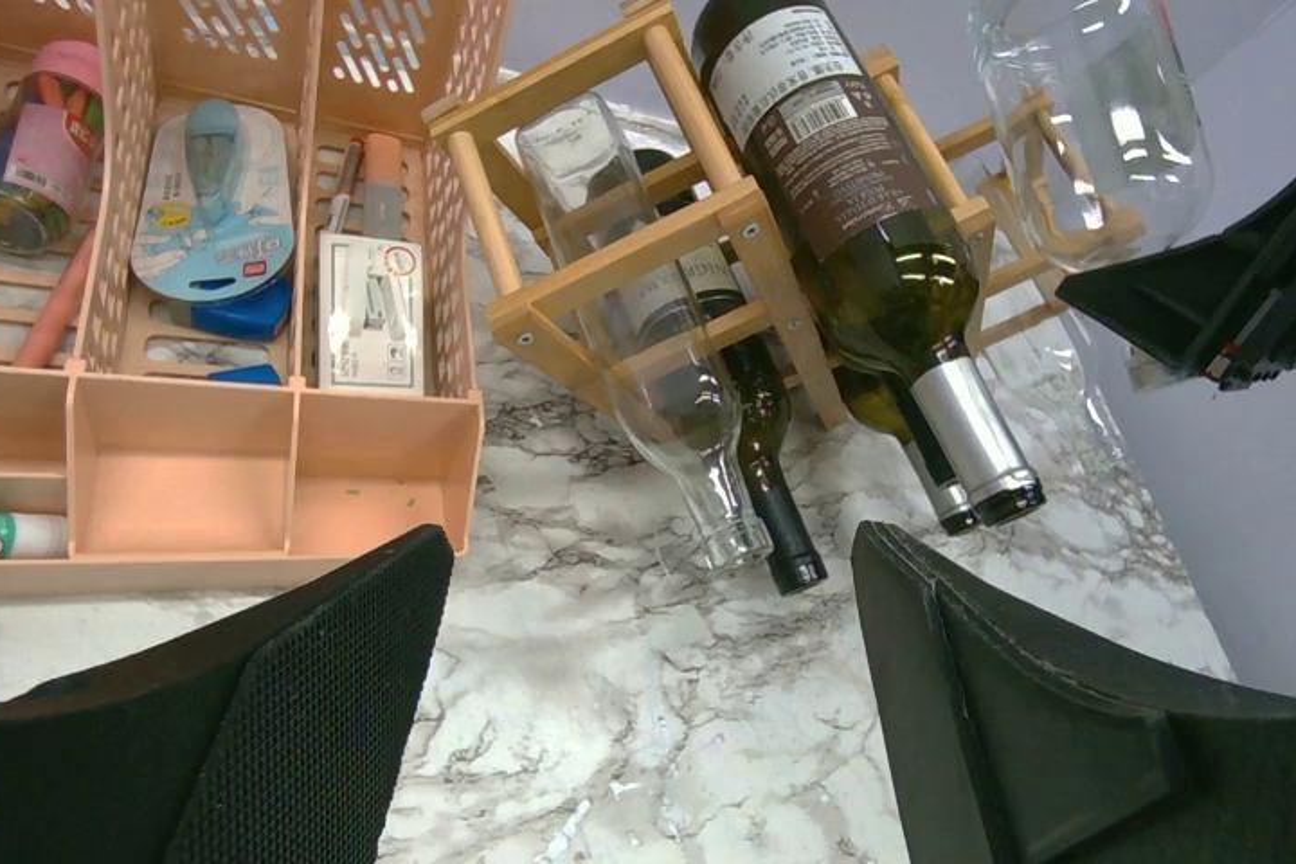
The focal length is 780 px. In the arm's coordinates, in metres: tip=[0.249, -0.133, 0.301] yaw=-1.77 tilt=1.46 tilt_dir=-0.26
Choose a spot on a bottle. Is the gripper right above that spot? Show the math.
Bottle: pixel (868, 225)
Going straight down, the gripper lands at: (398, 782)
Error right in the image ~ 0.117 m
Error up in the image ~ 0.190 m
Image right, in the arm's axes = (cos(yaw), sin(yaw)) = (cos(-1.77), sin(-1.77)) = (-0.198, -0.980)
Image up, in the arm's axes = (-sin(yaw), cos(yaw)) = (0.980, -0.198)
Move = error right * image right + error up * image up = 0.117 * (-0.198, -0.980) + 0.190 * (0.980, -0.198) = (0.163, -0.152) m
Goal = tip + move = (0.249, -0.133) + (0.163, -0.152) = (0.412, -0.285) m
Length of the move = sqrt(0.163**2 + (-0.152)**2) = 0.223 m
Lined up (within 0.02 m)? 0.223 >= 0.02, so no
